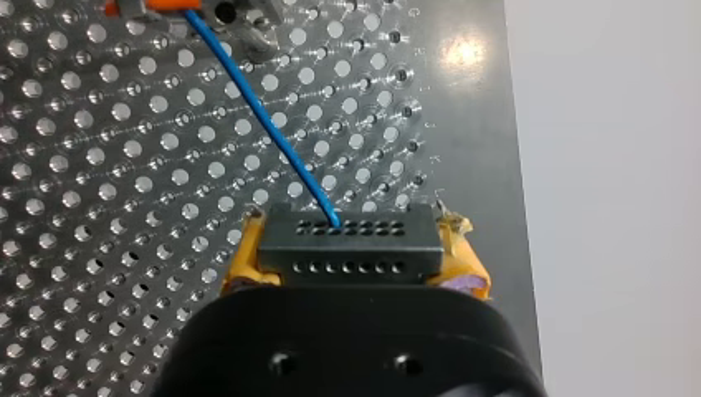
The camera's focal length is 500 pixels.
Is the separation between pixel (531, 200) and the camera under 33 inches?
Yep.

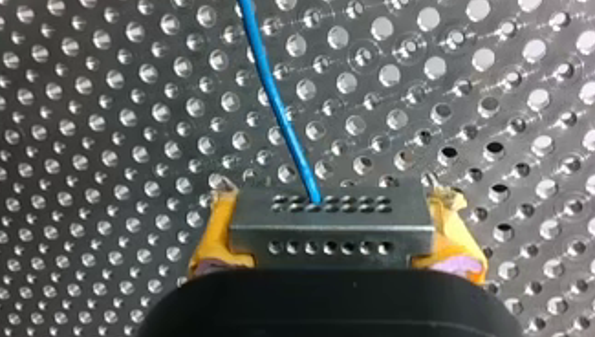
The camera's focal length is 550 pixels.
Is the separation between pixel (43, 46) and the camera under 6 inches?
Nope.

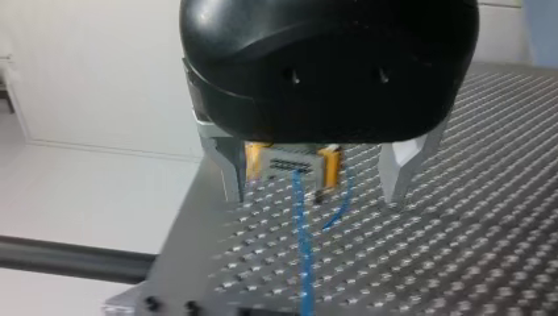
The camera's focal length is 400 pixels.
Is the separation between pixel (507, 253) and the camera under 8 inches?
Nope.

